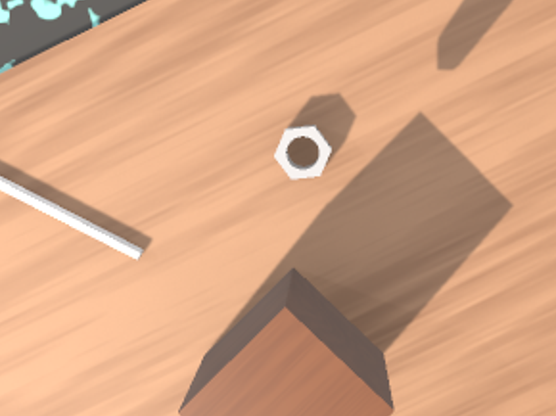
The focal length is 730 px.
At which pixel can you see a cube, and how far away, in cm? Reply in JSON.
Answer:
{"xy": [290, 392], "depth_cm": 16.8}

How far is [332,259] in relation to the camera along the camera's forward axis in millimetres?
197

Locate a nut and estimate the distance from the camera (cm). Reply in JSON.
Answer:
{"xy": [290, 163], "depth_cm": 18.7}

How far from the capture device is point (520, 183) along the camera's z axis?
189 mm

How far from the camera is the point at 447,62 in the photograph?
7.30 inches

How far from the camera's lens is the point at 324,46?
18.7cm

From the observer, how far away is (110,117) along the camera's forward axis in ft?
0.639

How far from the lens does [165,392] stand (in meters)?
0.207

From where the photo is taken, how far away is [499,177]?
19.0 cm
